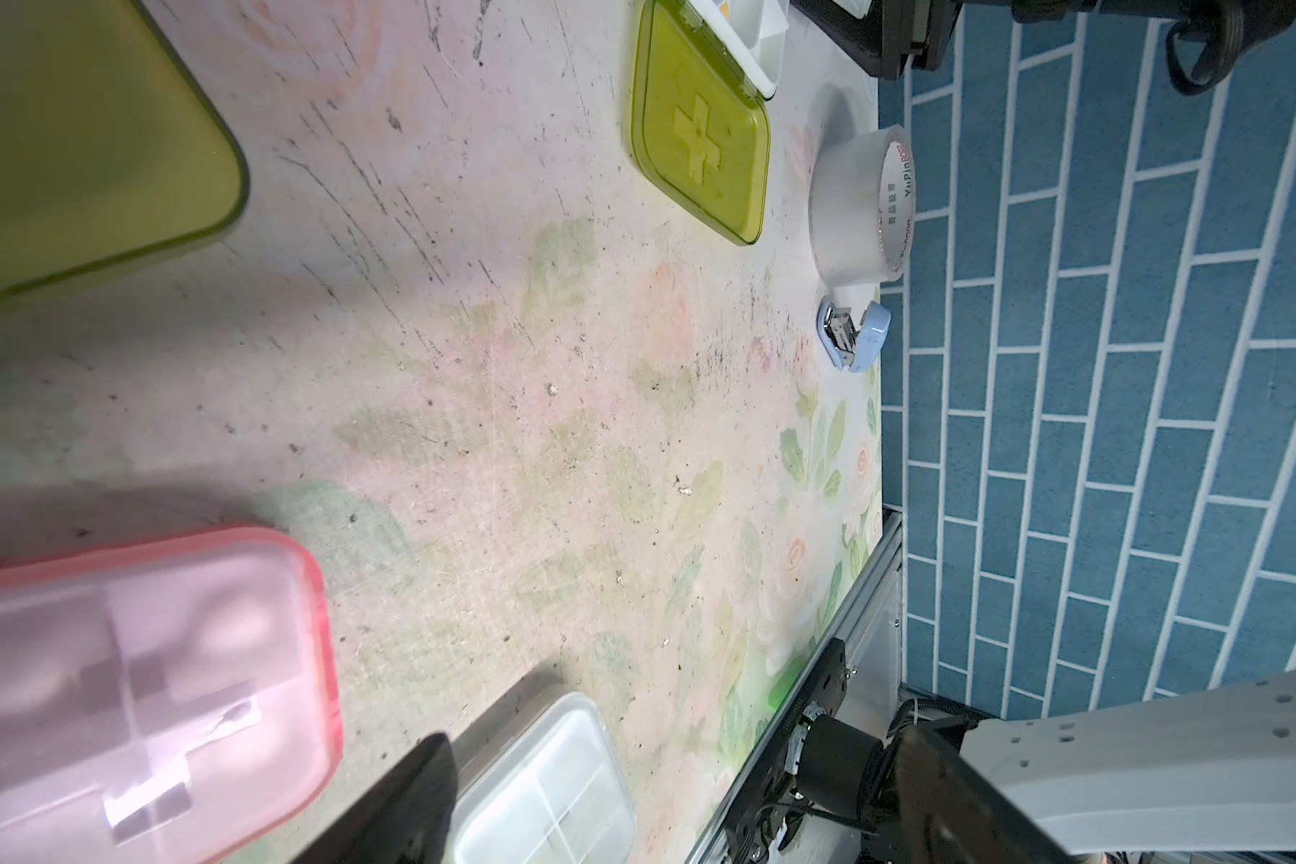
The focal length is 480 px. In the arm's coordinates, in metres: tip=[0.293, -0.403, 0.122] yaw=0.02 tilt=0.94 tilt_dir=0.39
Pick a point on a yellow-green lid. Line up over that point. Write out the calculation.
Yellow-green lid: pixel (699, 126)
Where the gripper would land: (424, 592)
Gap right in the image ≈ 0.141 m
Gap up in the image ≈ 0.175 m
Image right, in the arm's axes = (cos(yaw), sin(yaw)) = (cos(0.02), sin(0.02)) = (1.000, 0.020)
Image up, in the arm's axes = (-sin(yaw), cos(yaw)) = (-0.020, 1.000)
Move = gap right × image right + gap up × image up = 0.141 × (1.000, 0.020) + 0.175 × (-0.020, 1.000) = (0.137, 0.178) m
New position = tip + move = (0.293, -0.403) + (0.137, 0.178) = (0.430, -0.225) m
Distance to move = √(0.137² + 0.178²) = 0.225 m
Lined up to begin with (within 0.02 m)? 0.225 ≥ 0.02, so no
